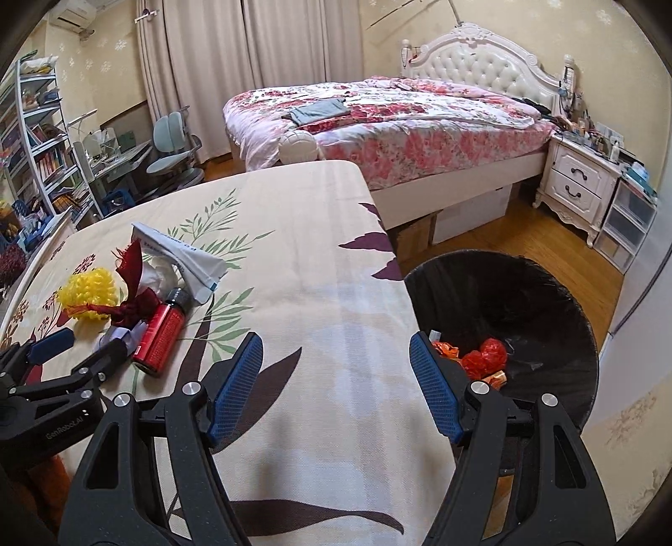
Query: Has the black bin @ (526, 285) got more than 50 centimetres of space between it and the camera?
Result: No
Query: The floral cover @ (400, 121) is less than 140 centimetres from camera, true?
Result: Yes
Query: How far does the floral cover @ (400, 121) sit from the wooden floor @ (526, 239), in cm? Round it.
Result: Somewhere around 102 centimetres.
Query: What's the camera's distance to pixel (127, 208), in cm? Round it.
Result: Around 144 centimetres.
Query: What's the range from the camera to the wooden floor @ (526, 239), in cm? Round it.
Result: Its depth is about 116 centimetres.
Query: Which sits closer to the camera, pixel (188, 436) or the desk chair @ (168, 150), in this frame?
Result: Pixel (188, 436).
